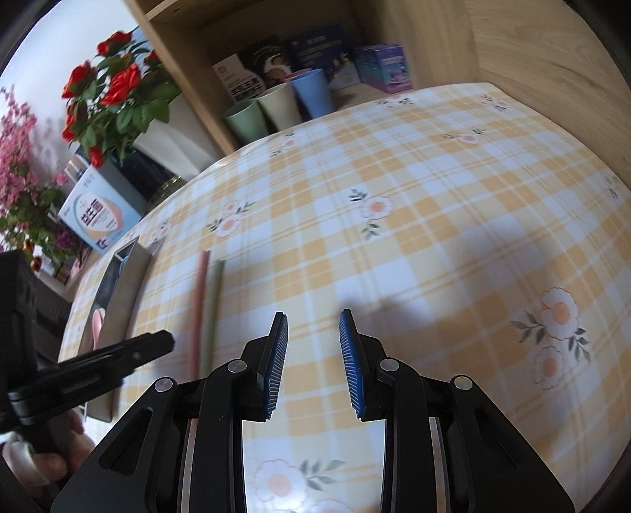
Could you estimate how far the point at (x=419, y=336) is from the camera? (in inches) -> 5.3
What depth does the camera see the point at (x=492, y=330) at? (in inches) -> 4.5
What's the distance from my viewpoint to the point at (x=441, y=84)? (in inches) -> 12.7
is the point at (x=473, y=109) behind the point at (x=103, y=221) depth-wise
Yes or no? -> no
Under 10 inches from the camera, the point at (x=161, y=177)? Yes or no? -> no
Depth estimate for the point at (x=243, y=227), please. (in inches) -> 10.6
